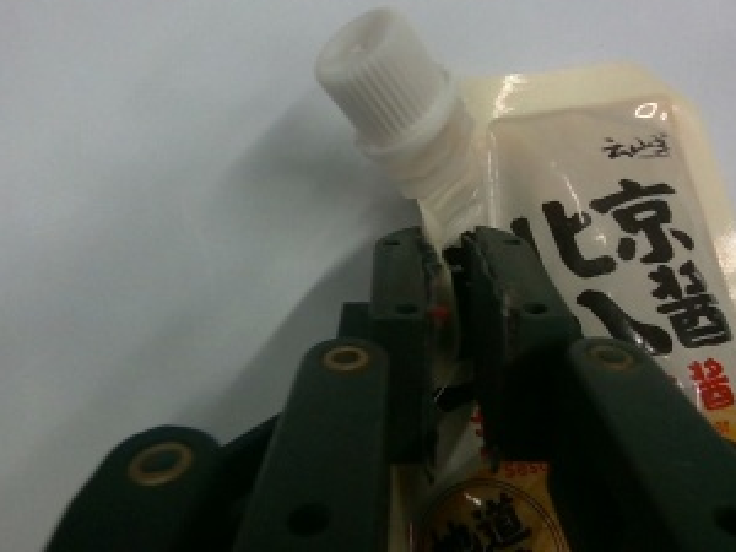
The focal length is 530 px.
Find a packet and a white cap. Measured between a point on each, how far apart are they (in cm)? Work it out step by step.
Packet: at (558, 155), depth ≈ 10.0 cm
White cap: at (381, 77), depth ≈ 8.6 cm
Gap across the image ≈ 3.4 cm
Depth gap = 10.0 - 8.6 = 1.4 cm
Straight-line distance = √(gap across the image² + depth gap²) = √(3.4² + 1.4²) = 3.7 cm
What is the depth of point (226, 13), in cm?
13.0
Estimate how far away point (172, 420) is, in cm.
10.1
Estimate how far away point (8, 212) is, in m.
0.11
